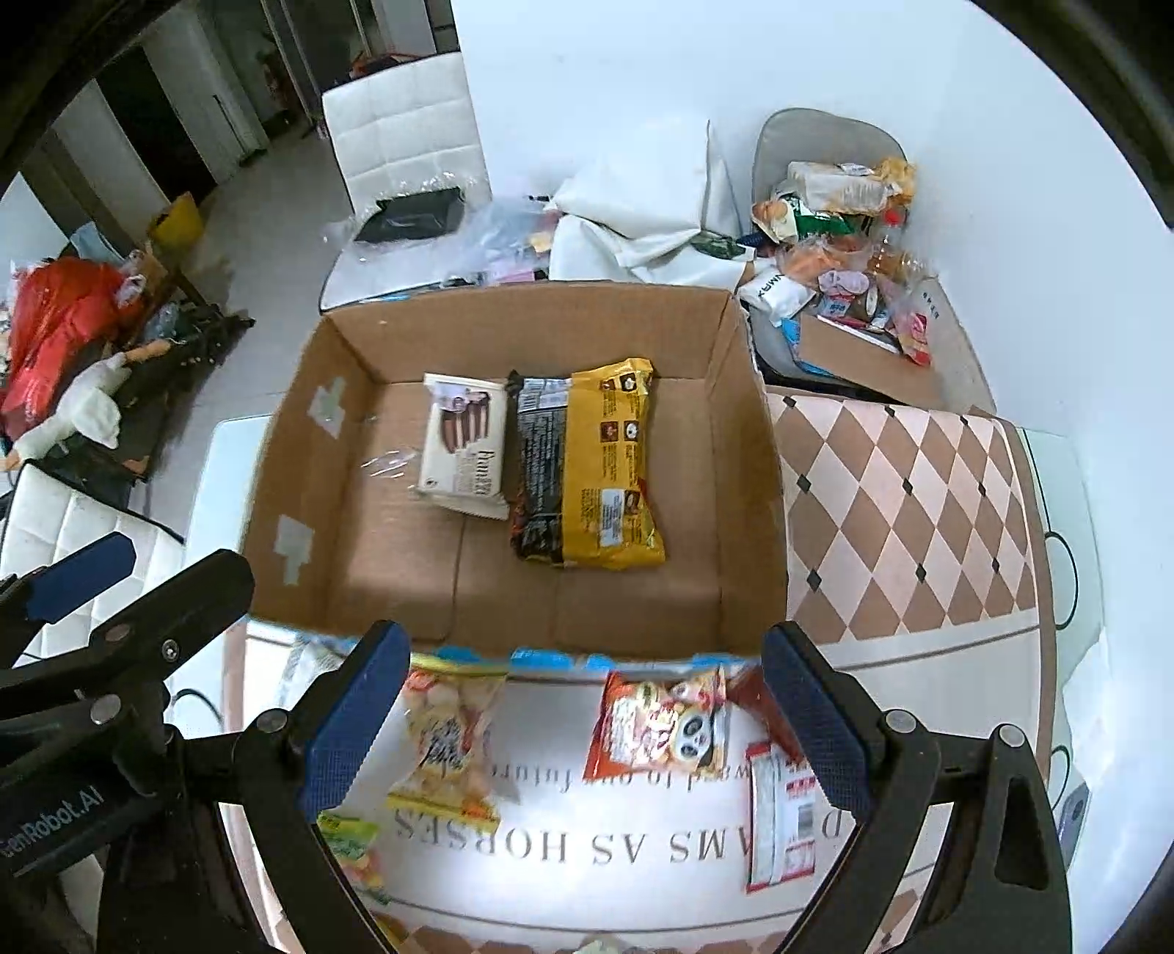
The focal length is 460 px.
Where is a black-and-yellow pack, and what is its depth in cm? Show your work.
Pixel: (587, 470)
Edge pixels: (521, 470), (646, 462)
Apparent size = sqrt((646 - 521)**2 + (470 - 462)**2) = 125 px
Physical size ~ 8.6 cm
Distance from the camera = focal length * physical size / apparent size = 460 * 8.6 / 125 = 31.6 cm
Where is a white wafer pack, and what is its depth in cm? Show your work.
Pixel: (466, 442)
Edge pixels: (424, 443), (504, 450)
Apparent size = sqrt((504 - 424)**2 + (450 - 443)**2) = 80 px
Physical size ~ 6.1 cm
Distance from the camera = focal length * physical size / apparent size = 460 * 6.1 / 80 = 35.1 cm
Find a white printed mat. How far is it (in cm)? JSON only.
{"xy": [587, 867], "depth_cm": 24.7}
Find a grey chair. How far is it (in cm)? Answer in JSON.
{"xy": [797, 137], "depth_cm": 60.8}
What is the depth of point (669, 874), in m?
0.242
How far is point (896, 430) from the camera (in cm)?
35.5
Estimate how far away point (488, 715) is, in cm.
28.2
